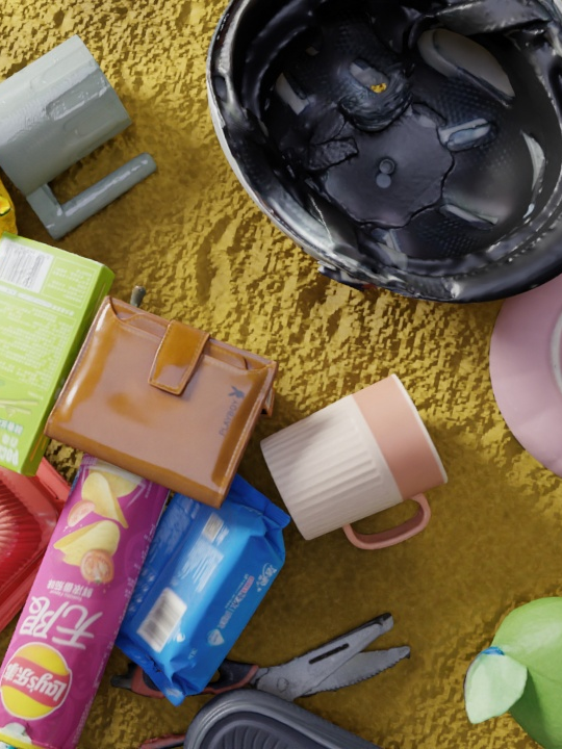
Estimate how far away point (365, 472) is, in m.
0.63
